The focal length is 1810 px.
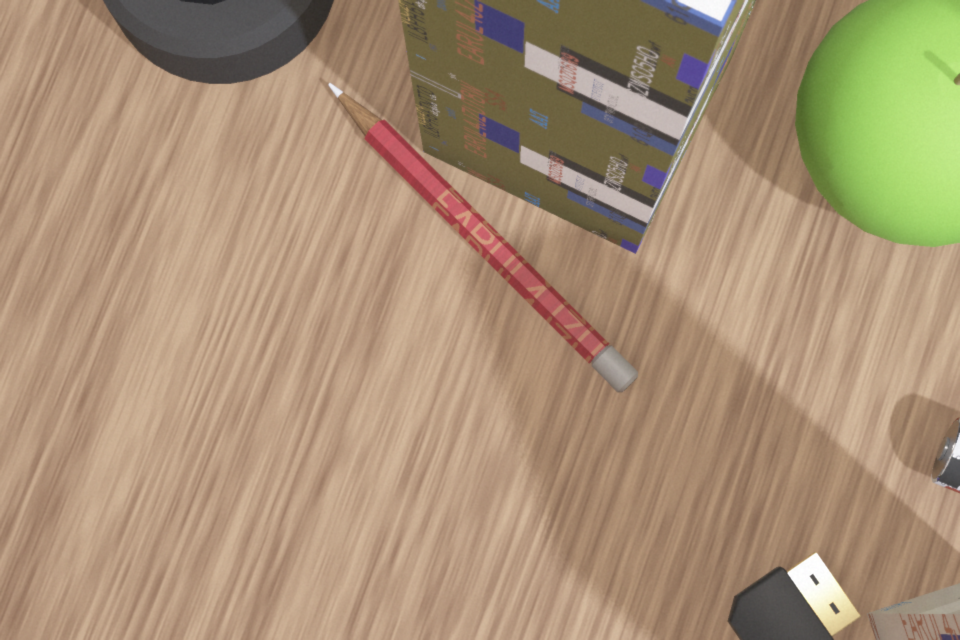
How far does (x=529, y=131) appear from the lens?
479mm

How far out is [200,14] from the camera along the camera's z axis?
1.756ft

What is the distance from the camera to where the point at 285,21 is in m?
0.537

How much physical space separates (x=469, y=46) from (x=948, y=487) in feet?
0.684

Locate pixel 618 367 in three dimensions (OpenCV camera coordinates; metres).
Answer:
(0.042, 0.014, 0.544)

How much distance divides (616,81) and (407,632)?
20.8 centimetres

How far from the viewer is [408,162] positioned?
555mm

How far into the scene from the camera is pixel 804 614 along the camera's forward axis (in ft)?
1.738

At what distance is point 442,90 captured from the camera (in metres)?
0.482

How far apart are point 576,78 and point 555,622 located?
0.632 ft

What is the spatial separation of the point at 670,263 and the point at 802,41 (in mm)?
83

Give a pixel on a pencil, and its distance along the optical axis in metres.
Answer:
(491, 245), 0.551 metres

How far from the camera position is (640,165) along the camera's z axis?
0.459m

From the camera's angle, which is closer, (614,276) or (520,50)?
(520,50)

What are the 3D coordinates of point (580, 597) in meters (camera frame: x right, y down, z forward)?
(0.030, 0.083, 0.542)

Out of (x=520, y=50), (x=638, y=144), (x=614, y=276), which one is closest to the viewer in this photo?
(x=520, y=50)

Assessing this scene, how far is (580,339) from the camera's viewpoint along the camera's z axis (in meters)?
0.546

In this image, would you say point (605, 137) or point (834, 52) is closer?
point (605, 137)
